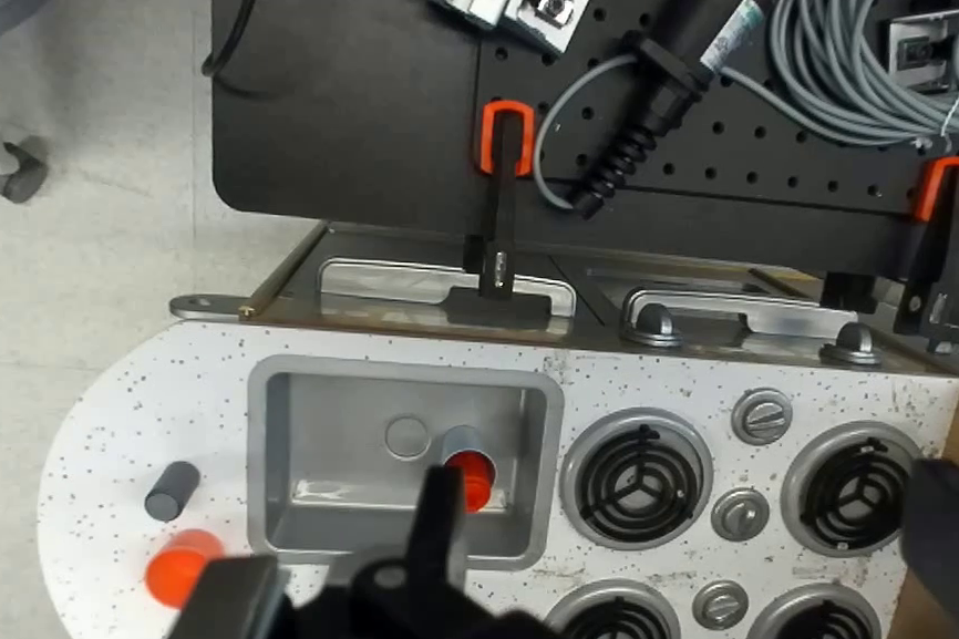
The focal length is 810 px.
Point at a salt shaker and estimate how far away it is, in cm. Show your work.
Position in the image: (173, 491)
Endpoints: (154, 518), (190, 463)
Size in the image = √((190 - 154)² + (518 - 463)²) = 66 px
True size ≈ 5.3 cm
Depth = focal length · true size / size in the image = 810 · 5.3 / 66 = 65.0 cm
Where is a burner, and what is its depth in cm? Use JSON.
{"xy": [637, 478], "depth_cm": 71.3}
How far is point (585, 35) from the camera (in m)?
0.503
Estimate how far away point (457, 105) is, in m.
0.517
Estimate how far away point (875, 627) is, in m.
0.804
